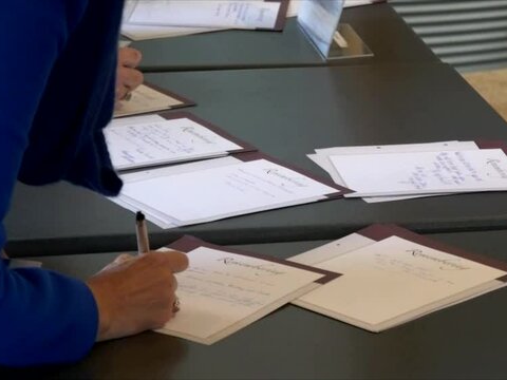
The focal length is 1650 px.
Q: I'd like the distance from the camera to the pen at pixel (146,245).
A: 6.2 feet
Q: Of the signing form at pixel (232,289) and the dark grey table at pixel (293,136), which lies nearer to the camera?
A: the signing form
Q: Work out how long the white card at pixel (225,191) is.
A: 0.9 feet
